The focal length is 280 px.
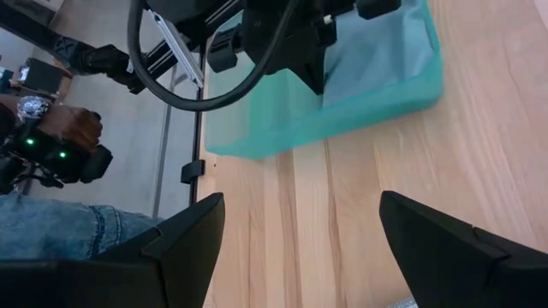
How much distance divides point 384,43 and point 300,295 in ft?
0.87

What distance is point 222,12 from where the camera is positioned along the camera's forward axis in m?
0.49

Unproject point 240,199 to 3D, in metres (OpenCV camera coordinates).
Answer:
(-0.045, 0.058, 0.365)

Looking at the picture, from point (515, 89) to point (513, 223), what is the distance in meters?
0.10

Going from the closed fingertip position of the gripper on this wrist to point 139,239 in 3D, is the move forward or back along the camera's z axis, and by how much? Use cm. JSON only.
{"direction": "back", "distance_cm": 4.1}

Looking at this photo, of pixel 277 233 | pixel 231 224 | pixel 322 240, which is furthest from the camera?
pixel 231 224

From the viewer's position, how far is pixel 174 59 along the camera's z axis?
582 millimetres

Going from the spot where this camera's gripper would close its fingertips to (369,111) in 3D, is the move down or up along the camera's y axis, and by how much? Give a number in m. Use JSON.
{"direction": "up", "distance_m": 0.059}

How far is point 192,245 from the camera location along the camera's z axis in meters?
0.07

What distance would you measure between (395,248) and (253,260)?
25.6 cm

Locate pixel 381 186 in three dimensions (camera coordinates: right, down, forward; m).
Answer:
(0.097, 0.027, 0.252)

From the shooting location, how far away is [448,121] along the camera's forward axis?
0.753ft

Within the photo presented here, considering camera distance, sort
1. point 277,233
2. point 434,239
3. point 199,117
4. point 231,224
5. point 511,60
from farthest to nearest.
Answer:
point 199,117, point 231,224, point 277,233, point 511,60, point 434,239

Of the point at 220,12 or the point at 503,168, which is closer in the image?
the point at 503,168

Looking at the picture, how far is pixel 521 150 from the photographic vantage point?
0.19 meters

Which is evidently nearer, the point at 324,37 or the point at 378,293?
the point at 378,293

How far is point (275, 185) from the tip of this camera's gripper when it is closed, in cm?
22.4

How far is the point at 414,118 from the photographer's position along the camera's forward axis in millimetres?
248

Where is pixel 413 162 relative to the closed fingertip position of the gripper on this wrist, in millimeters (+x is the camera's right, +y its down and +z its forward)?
(109, -13, 130)

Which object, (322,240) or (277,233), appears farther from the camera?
(277,233)

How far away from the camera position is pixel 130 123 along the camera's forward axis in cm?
292.2

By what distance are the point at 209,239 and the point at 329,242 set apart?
0.20 m

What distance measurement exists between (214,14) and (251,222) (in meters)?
0.39

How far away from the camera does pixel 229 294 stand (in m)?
0.33

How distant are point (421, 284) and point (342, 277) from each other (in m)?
0.19

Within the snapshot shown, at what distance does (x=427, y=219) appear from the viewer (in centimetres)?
7.9

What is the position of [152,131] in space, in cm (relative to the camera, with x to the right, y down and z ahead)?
(-112.2, -22.6, 254.3)
